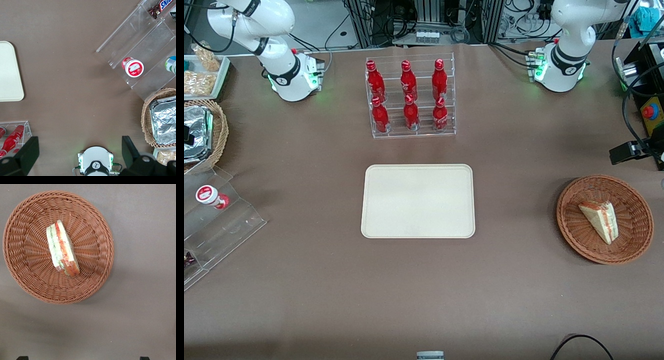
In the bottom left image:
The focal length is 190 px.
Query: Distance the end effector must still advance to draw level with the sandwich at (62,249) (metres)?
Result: 0.303 metres
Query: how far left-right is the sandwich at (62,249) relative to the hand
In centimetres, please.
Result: left 7.3 centimetres
